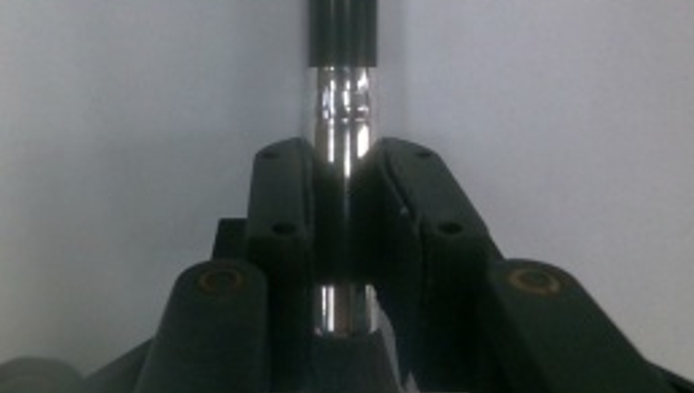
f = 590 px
please estimate depth for the brush at 342,119
(A) 1.9 inches
(B) 3.4 inches
(B)
Give the depth of the spot at pixel 614,267 relative to the camera.
(A) 4.7 inches
(B) 9.6 inches
(C) 19.5 inches
(A)
Is the spot at pixel 205,227 nearer to the camera than the spot at pixel 345,386, or the other way round?
(A) the spot at pixel 205,227
(B) the spot at pixel 345,386
(B)
Could you work out the distance between the spot at pixel 614,267 and the brush at 342,119?
(A) 2.6 inches
(B) 5.2 inches
(A)
What's the depth to the spot at pixel 146,36?
(A) 6.3 inches
(B) 1.8 inches
(C) 2.7 inches
(D) 4.1 inches
(D)
From this vantage point, how far off is the spot at pixel 82,184?
(A) 4.3 inches
(B) 2.5 inches
(A)
The spot at pixel 82,184 is how far from the spot at pixel 345,386?
(A) 2.5 inches
(B) 1.5 inches
(C) 4.1 inches
(D) 6.7 inches
(A)
